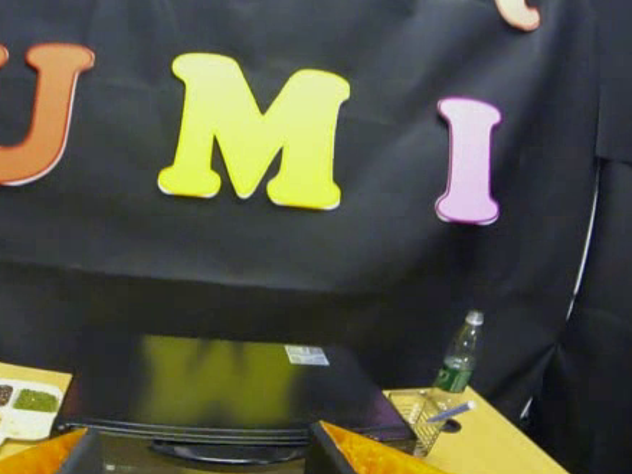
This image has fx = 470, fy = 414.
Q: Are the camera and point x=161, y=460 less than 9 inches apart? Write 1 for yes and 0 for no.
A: 0
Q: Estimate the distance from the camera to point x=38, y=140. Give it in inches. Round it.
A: approximately 25 inches
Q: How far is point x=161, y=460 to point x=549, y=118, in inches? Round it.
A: approximately 41 inches
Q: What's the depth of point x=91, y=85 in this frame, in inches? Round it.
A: approximately 26 inches
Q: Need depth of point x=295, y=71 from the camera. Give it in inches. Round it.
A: approximately 31 inches
